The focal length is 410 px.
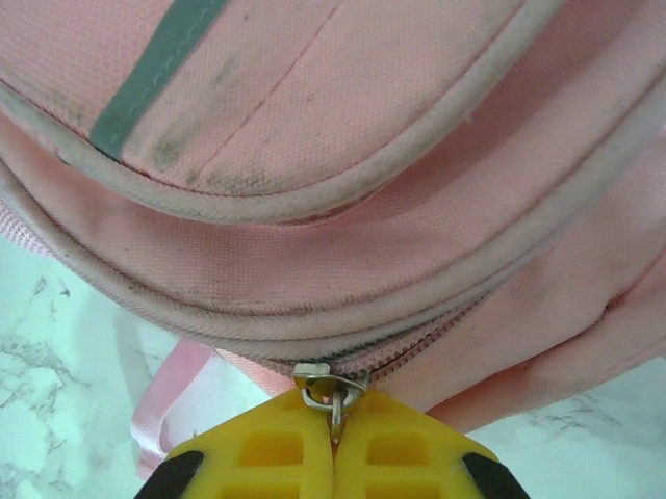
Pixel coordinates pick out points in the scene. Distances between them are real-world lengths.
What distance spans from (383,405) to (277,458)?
0.022 m

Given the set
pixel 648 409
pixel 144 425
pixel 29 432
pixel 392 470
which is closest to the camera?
pixel 392 470

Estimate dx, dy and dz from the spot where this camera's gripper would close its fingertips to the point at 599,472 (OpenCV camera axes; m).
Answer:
(0.105, 0.051, 0.068)

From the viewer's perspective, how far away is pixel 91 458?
24.3 cm

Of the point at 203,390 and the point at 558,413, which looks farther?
the point at 203,390

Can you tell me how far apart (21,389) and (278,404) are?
277mm

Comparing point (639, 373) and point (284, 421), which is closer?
point (284, 421)

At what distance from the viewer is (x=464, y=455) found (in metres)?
0.063

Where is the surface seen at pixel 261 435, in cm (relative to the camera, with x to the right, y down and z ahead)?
(-1.2, 3.2, 7.1)

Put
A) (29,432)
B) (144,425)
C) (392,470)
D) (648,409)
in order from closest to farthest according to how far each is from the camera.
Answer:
(392,470) → (648,409) → (144,425) → (29,432)

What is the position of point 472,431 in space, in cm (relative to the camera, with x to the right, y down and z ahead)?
(6.1, 7.8, 17.7)

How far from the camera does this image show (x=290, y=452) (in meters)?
0.072

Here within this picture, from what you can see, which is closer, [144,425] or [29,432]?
[144,425]

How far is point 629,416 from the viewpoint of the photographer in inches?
6.29

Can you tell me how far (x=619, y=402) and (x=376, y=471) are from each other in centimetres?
15.1

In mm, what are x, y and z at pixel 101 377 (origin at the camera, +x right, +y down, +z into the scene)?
(-140, 76, 246)

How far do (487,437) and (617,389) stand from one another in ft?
0.180

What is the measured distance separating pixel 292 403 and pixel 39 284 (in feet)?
0.882

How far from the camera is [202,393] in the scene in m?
0.222

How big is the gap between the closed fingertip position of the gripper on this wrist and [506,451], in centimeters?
11.8

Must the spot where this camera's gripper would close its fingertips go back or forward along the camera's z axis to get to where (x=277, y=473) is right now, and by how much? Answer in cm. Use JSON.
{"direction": "back", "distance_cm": 3.4}

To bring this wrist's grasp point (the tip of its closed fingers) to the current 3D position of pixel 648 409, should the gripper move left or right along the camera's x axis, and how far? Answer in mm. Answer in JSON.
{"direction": "right", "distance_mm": 123}

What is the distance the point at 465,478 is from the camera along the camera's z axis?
0.057 metres

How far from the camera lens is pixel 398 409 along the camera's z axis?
78 mm

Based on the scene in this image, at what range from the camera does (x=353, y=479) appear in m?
0.058

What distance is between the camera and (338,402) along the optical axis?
0.079 meters

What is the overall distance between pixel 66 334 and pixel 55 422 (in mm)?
55
